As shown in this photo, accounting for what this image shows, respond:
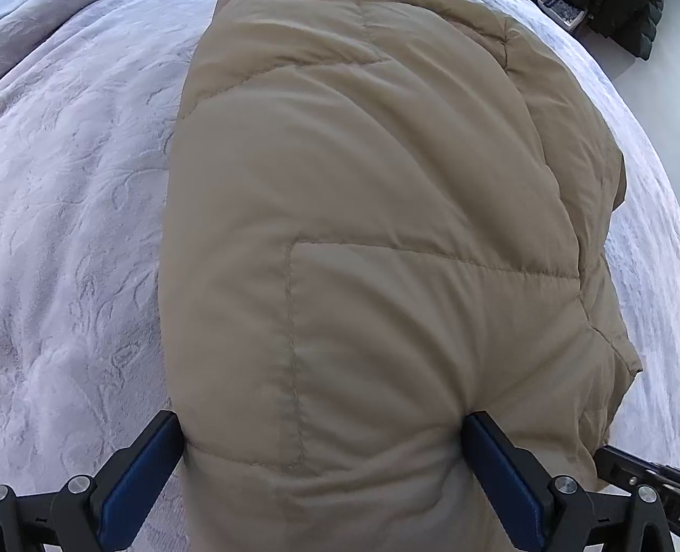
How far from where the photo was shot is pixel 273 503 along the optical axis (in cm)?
7.9

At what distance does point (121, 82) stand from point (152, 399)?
0.941ft

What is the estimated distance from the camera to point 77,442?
12.7 centimetres

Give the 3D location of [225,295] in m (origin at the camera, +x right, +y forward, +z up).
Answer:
(-0.031, 0.088, -0.005)

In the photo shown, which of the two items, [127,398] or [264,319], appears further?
[127,398]

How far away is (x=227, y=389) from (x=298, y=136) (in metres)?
0.07

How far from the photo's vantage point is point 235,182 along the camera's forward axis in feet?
0.30

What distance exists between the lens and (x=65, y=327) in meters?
0.14

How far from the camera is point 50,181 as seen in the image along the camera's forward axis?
17.1 cm

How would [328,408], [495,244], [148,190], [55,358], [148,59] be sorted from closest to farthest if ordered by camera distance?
[328,408] < [495,244] < [55,358] < [148,190] < [148,59]

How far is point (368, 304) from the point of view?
87 mm

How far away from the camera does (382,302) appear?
8.7cm

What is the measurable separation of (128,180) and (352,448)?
215 millimetres

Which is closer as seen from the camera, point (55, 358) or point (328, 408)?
point (328, 408)

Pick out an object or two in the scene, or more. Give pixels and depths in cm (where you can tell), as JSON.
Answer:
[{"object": "tan padded jacket", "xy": [374, 250], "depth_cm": 9.1}, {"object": "lilac bedspread", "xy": [21, 273]}]

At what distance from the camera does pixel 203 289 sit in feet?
0.30

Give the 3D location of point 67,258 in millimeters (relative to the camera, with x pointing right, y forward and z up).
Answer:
(-166, 157, 17)

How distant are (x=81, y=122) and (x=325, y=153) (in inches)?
10.20
